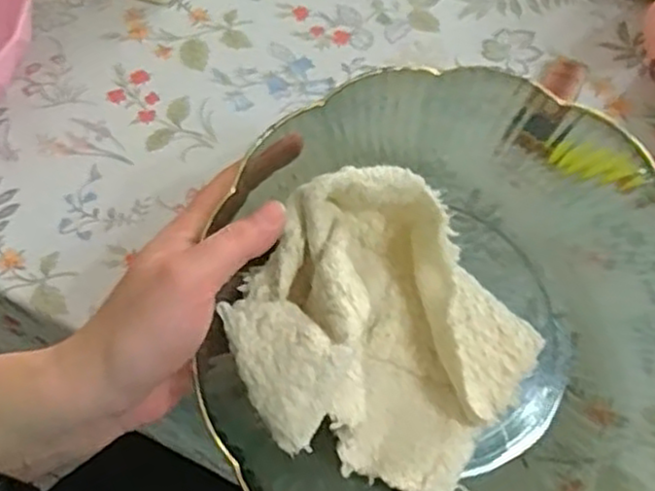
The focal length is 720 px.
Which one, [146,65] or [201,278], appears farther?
[146,65]

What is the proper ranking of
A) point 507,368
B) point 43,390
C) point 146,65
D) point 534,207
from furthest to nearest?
point 146,65 → point 534,207 → point 507,368 → point 43,390

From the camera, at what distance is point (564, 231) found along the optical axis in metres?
0.453

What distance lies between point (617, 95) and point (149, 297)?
362 mm

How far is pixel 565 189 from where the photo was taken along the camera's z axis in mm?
459

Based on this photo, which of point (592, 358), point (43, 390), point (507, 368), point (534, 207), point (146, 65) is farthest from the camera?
point (146, 65)

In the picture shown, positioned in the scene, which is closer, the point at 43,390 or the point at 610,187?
the point at 43,390

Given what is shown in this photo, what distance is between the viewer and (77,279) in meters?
0.426

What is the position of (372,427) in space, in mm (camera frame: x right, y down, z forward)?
(21, 89, 370)

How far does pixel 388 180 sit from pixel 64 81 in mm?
295

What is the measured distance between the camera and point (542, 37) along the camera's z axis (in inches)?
21.03

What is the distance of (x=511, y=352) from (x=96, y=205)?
0.265 meters

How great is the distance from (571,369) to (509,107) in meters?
0.164

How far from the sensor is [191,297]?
0.964 ft

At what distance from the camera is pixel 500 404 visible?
1.212 ft

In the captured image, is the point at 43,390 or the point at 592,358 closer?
the point at 43,390

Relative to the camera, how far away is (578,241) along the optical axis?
0.451 m

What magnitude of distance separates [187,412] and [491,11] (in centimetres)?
36.6

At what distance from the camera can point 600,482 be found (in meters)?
0.377

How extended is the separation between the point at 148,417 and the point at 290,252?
0.100 meters

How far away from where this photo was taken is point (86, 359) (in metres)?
0.298

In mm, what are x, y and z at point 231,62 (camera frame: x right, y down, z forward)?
(-71, -135, 516)

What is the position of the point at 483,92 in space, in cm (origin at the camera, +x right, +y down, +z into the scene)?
(9.8, -9.8, 46.8)
